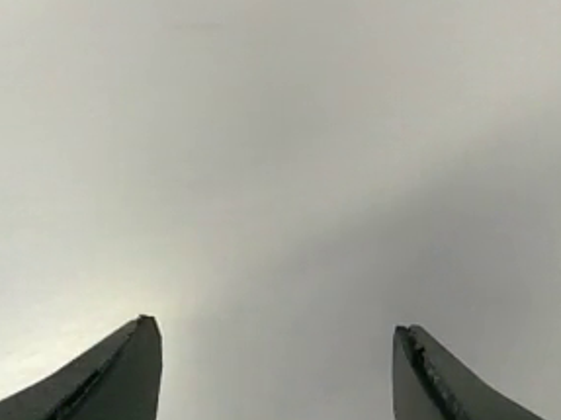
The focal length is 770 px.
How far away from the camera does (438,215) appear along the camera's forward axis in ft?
1.06

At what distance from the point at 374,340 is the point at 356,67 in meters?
0.12

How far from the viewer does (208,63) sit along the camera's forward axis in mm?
327

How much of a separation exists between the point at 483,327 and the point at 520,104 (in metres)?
0.10

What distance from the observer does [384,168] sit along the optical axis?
0.33m

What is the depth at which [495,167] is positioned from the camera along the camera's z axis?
12.89 inches

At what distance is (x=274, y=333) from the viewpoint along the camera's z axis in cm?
31.4

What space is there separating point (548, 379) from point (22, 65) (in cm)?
25.7

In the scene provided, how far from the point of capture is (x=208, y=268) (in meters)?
0.32

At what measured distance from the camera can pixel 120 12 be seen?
32.7 centimetres

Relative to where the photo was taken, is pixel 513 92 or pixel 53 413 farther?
pixel 513 92

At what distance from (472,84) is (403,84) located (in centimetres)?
3.0

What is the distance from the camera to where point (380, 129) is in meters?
0.33

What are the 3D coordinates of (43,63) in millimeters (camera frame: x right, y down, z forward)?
(-98, -61, 323)

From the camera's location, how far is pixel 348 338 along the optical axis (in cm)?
31.5

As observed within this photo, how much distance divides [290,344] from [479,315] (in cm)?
8.1

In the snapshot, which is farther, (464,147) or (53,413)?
(464,147)

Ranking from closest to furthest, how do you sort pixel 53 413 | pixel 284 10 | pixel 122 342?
pixel 53 413 → pixel 122 342 → pixel 284 10

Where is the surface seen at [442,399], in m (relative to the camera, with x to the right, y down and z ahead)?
(0.023, 0.026, 0.104)

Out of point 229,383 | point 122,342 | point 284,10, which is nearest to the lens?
point 122,342

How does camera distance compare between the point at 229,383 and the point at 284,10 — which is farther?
the point at 284,10

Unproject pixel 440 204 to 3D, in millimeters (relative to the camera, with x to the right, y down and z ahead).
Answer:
(68, -2, 324)

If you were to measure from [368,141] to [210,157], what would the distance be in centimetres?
6.7
